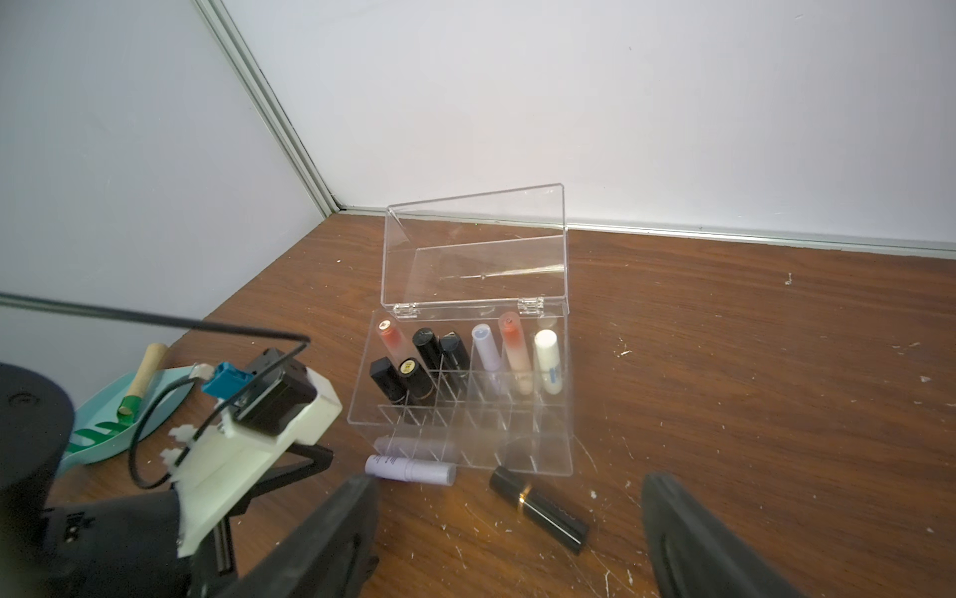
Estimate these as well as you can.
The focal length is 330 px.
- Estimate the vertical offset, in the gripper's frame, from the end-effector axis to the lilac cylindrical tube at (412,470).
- down: 17.1 cm
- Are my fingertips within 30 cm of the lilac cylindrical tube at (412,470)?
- yes
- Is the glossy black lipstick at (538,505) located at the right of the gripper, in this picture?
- yes
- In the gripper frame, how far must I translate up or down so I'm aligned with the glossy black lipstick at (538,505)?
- down: 15.8 cm
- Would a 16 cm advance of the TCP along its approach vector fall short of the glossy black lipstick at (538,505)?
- no
